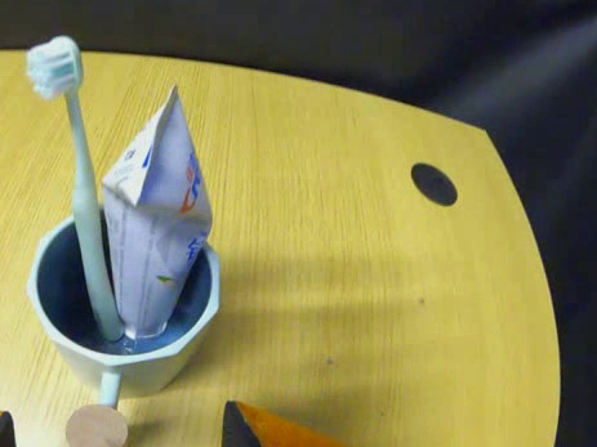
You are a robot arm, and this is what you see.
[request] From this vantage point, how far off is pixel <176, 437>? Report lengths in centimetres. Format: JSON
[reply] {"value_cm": 18.9}
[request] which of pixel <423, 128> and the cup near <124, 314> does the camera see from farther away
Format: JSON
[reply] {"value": "pixel <423, 128>"}
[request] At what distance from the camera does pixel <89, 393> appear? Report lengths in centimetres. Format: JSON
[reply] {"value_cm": 18.5}
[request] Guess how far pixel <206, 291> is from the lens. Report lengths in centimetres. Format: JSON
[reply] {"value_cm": 15.8}
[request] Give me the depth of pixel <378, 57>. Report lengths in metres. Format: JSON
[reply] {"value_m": 0.477}
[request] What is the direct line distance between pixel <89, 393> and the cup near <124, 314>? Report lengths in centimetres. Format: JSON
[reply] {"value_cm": 7.5}
